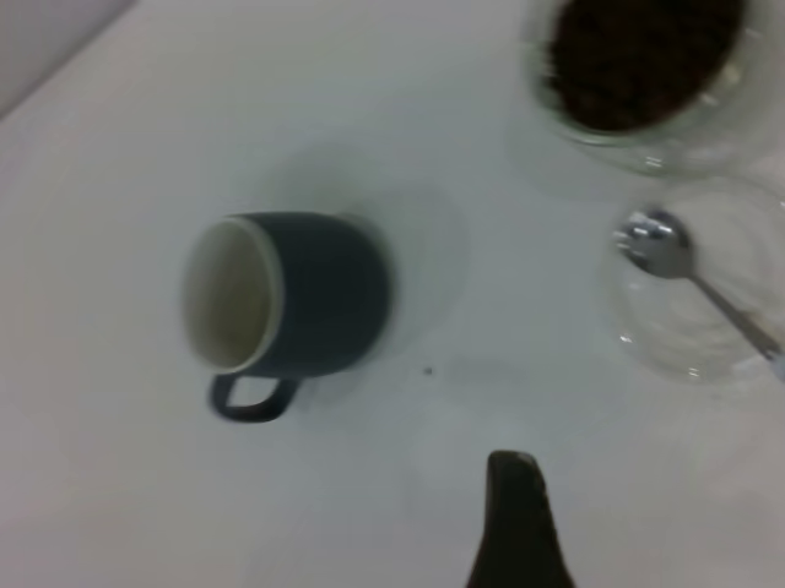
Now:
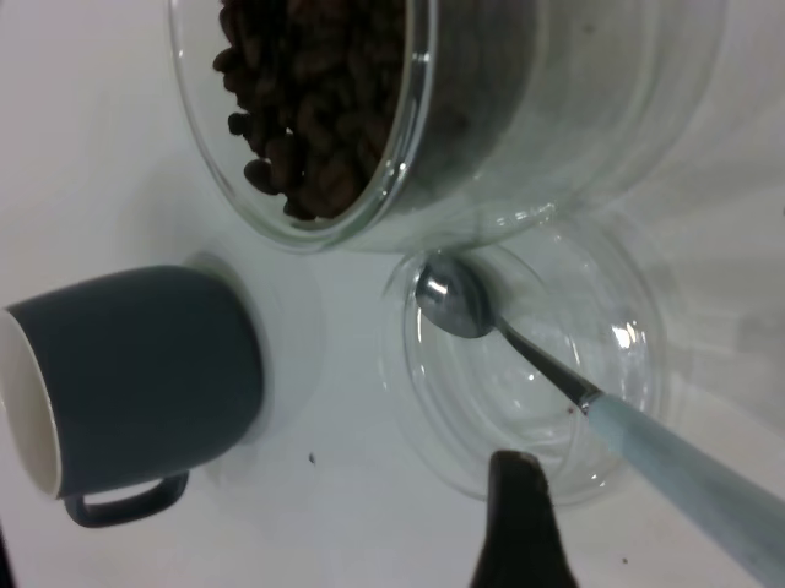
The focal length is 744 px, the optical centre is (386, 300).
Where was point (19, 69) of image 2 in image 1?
[134, 61]
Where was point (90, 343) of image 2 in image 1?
[298, 249]
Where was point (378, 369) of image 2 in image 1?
[515, 292]
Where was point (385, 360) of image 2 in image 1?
[524, 285]
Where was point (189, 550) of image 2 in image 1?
[251, 479]
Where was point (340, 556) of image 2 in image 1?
[443, 449]
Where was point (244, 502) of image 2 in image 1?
[338, 421]
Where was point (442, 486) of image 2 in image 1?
[562, 374]
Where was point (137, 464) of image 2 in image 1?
[309, 352]
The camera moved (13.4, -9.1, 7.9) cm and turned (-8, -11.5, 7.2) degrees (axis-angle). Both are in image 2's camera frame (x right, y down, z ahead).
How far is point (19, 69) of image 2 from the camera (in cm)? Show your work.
In image 1: (134, 61)
Lens distortion: small
With the camera's turn undone = (134, 61) rotated by (8, 11.5, -7.2) degrees = (249, -19)
Disparity in x = 249 - 19 = 230 px
Pixels from centre = 249 - 386 = -137 px
Depth = (focal length * move right - pixels from centre * move ahead) / disparity = (744 * 13.4 - (-137) * 7.9) / 230 = (9969.6 - (-1082.3)) / 230 = 11051.9 / 230 = 48.1 cm
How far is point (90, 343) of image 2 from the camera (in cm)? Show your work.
In image 1: (298, 249)
Lens distortion: small
With the camera's turn undone = (298, 249) rotated by (8, 11.5, -7.2) degrees = (435, 146)
Disparity in x = 435 - 90 = 345 px
Pixels from centre = 435 - 386 = 49 px
Depth = (focal length * move right - pixels from centre * move ahead) / disparity = (744 * 13.4 - 49 * 7.9) / 345 = (9969.6 - 387.1) / 345 = 9582.5 / 345 = 27.8 cm
